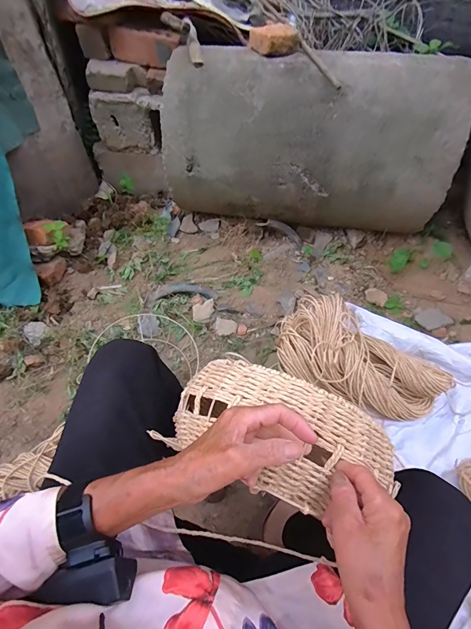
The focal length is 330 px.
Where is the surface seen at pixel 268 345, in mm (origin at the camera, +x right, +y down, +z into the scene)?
(106, 102, 1047)

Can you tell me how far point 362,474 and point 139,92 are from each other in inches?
53.79

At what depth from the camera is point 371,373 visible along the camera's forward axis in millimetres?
866

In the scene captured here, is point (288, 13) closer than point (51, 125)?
No

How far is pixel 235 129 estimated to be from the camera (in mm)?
1021

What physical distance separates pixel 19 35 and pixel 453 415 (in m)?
1.69

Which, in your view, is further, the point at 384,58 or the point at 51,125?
the point at 51,125

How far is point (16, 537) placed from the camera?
0.814 ft

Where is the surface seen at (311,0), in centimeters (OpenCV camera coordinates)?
(29.5, -120.4, 137.5)

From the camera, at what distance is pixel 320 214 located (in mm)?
1152

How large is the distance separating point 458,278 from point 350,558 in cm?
120.7

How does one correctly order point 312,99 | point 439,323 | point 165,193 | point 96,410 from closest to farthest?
point 96,410 < point 312,99 < point 439,323 < point 165,193

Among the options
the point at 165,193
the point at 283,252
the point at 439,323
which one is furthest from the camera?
the point at 165,193

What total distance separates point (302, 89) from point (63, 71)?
2.794ft

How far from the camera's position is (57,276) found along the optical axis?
47.77 inches

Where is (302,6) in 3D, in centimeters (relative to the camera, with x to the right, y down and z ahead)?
(25.8, -117.3, 136.5)

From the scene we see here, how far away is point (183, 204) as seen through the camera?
1.30 metres

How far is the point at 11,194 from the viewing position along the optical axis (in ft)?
3.41

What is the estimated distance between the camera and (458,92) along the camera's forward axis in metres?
0.94

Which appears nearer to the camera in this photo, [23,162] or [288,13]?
[23,162]

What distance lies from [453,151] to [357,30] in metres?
0.81

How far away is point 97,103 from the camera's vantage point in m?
1.24

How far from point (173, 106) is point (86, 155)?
595 mm
